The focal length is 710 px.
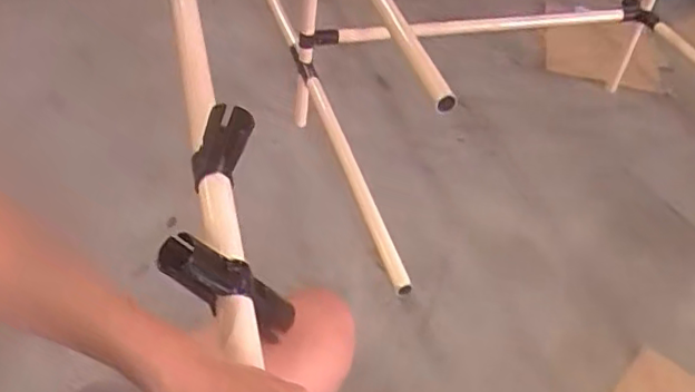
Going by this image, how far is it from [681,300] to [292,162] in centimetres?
79.9

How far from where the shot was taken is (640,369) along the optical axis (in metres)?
1.188

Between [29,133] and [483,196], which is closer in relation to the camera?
[483,196]

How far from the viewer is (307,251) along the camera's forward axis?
1.299m

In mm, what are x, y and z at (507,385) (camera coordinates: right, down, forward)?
(254, 302, 1125)

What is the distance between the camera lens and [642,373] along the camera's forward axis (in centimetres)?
117.7

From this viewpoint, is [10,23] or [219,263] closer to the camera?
[219,263]

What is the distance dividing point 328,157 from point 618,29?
0.838 metres

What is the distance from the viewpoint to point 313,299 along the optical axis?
61.4cm

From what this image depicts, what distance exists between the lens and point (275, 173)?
1.493 metres

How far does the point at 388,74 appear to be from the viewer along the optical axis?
1.663 meters

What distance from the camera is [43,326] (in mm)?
422

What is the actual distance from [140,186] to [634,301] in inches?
39.14

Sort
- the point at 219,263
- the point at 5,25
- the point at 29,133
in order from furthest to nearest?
the point at 5,25
the point at 29,133
the point at 219,263

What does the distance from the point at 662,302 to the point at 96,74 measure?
1.306 metres

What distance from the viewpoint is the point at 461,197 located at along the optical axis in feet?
4.666

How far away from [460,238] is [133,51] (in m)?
0.855

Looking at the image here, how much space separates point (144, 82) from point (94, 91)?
0.470ft

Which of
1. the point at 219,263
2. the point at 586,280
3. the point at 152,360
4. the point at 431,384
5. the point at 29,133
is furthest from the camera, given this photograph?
the point at 29,133

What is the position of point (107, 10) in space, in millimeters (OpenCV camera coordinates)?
(-578, -447, 1707)

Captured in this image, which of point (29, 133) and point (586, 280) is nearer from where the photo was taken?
point (586, 280)

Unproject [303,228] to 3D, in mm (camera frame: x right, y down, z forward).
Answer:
(-83, 62, 1333)

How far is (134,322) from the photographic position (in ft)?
1.396
